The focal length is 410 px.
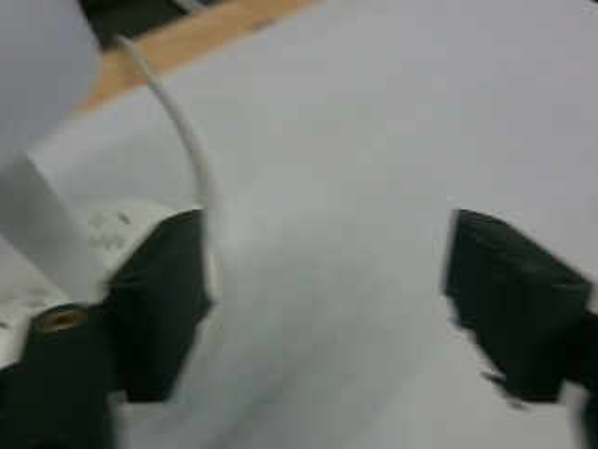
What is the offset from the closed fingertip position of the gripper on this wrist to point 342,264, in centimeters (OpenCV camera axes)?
(1.8, 1.7, 12.2)

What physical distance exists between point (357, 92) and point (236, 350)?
0.22 m

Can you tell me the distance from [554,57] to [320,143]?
0.780 feet

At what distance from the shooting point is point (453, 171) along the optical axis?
279 millimetres

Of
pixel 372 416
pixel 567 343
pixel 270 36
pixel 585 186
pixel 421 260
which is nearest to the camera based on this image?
pixel 567 343

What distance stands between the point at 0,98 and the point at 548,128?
1.111 feet

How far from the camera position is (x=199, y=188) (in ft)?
0.87

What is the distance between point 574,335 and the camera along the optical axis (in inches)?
2.74

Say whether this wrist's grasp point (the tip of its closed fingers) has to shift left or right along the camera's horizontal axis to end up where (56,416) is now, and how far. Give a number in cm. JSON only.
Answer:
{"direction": "left", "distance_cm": 3.8}

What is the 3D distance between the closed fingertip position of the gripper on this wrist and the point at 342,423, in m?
0.11

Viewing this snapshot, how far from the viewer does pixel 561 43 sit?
373 mm

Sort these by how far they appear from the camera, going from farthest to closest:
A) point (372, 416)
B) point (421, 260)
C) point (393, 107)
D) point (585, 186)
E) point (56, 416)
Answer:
point (393, 107) > point (585, 186) > point (421, 260) > point (372, 416) > point (56, 416)

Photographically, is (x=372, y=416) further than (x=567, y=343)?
Yes

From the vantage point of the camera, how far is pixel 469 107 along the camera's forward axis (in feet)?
1.04

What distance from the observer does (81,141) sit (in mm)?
287

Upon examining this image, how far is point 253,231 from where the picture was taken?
24.6cm

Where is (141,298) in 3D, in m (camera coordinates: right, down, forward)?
(-0.027, 0.013, 0.069)

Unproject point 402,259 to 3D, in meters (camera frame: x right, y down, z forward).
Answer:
(0.060, 0.020, 0.238)

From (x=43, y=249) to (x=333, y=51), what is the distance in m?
0.29

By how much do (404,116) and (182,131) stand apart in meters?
0.17

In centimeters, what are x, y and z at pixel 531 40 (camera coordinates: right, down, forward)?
(21.4, -17.0, 37.5)

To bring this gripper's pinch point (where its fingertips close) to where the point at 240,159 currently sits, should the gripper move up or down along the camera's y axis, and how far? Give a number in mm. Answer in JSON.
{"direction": "up", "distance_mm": 51}

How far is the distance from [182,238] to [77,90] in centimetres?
4.7

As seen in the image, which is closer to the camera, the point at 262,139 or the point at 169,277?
the point at 169,277

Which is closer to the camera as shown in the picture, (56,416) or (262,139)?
(56,416)

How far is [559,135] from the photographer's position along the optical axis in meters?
0.30

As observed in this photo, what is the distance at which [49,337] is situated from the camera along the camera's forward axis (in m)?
0.06
